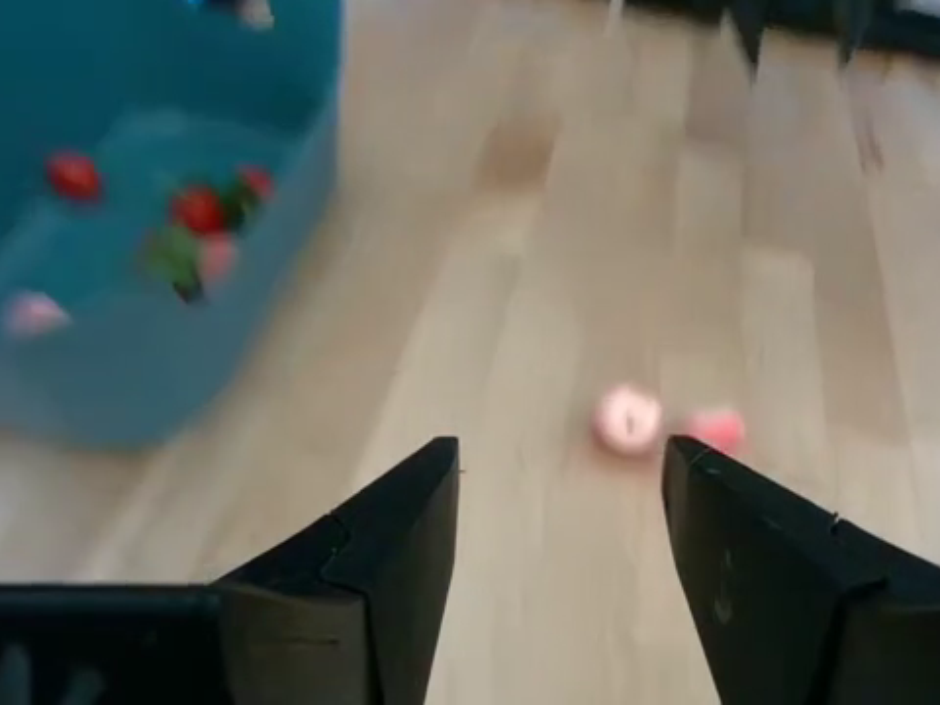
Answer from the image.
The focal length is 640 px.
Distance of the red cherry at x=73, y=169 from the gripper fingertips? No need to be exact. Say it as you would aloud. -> forty centimetres
